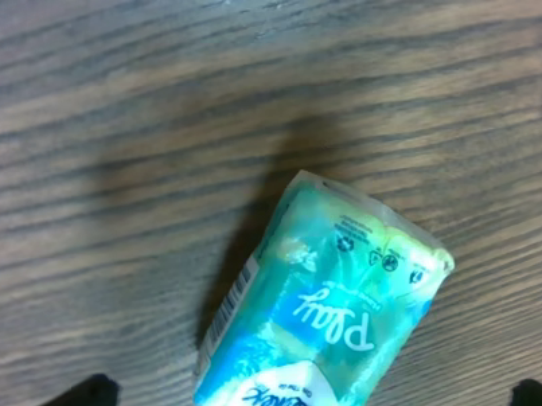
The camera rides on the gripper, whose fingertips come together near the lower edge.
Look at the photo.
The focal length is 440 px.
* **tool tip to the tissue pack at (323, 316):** 1 inch
